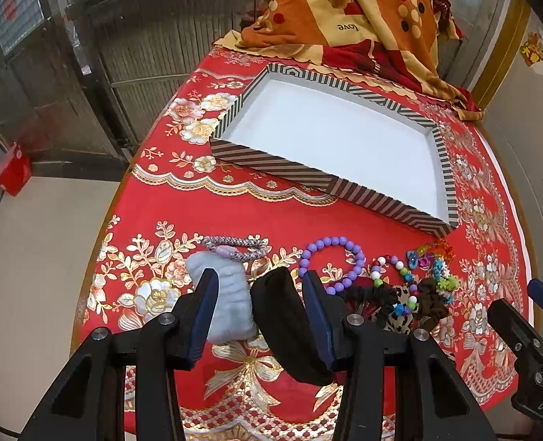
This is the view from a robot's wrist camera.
how far away is the surface at (71, 310) from the camera in this shot
(in meters) Return JSON.
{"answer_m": 0.835}
Under 0.3 meters from the camera, the surface at (271, 339)? Return JSON.
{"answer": true}
Estimate how far from the lens the surface at (440, 237) is. (in meters) Return JSON.
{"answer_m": 0.250}
Where along the depth axis is the surface at (224, 194), counting from the camera, in meters? Return JSON.
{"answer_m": 0.258}
Has the surface at (140, 245) got more than 0.35 meters of space between it and the camera? Return JSON.
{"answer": false}
Give the depth of the surface at (266, 148) relative to the camera. (in meters) Return JSON.
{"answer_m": 0.290}
How far away does the surface at (178, 103) sit from the point where this was shot, in meters? Return JSON.
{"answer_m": 0.311}
